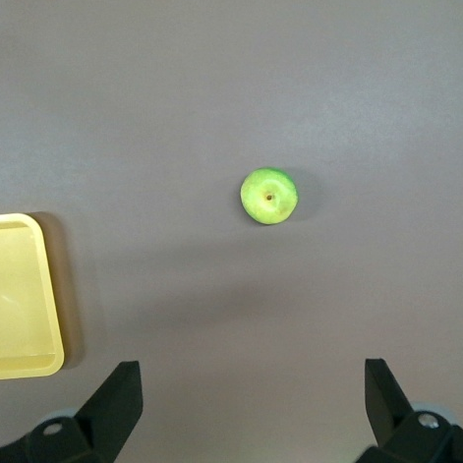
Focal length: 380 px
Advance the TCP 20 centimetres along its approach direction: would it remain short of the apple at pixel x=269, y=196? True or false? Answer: true
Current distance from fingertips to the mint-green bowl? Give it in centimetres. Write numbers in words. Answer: no mint-green bowl in this image
